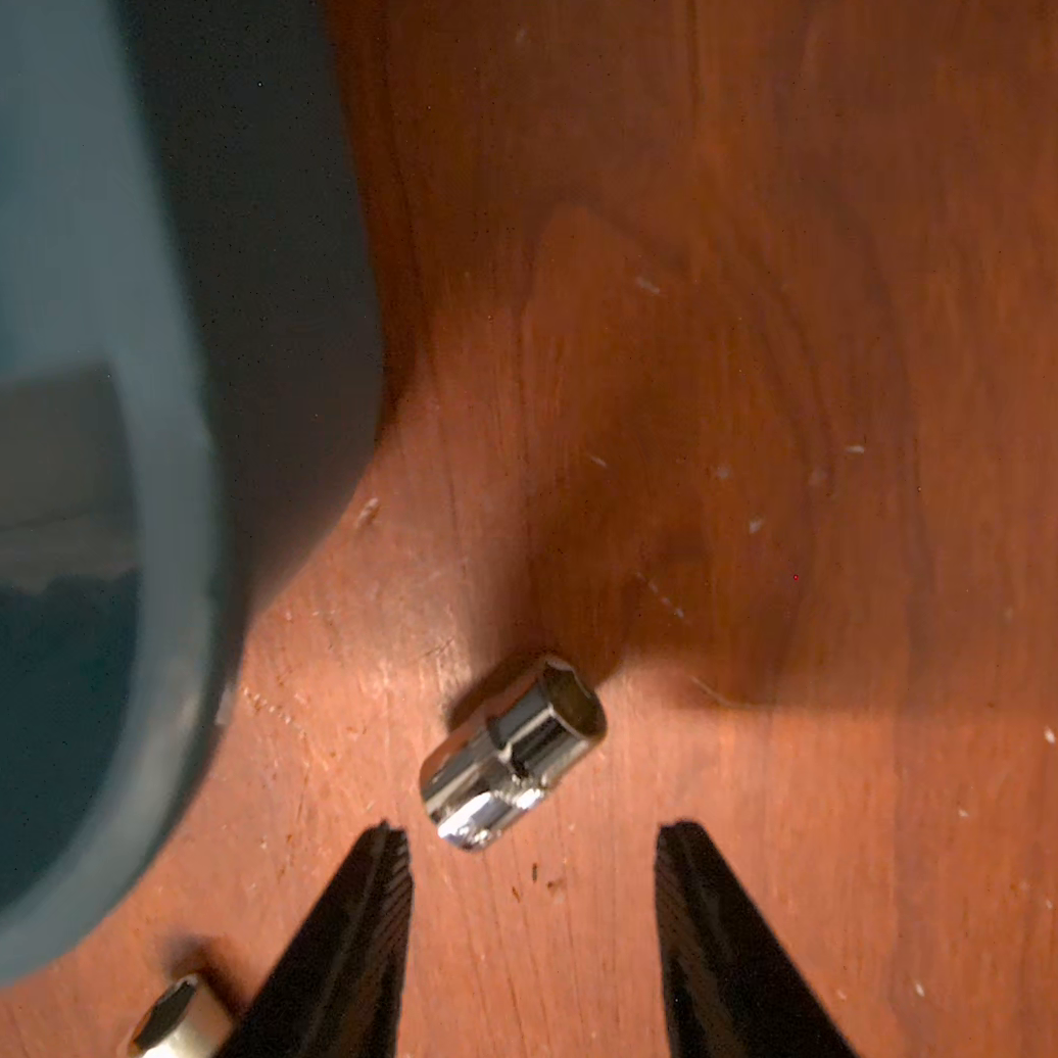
The small chrome cylindrical socket at [505, 758] measures 16 mm across.
The longest side of the small chrome cylindrical socket at [505, 758] is approximately 31 mm.
The depth of the small chrome cylindrical socket at [505, 758] is 104 mm.
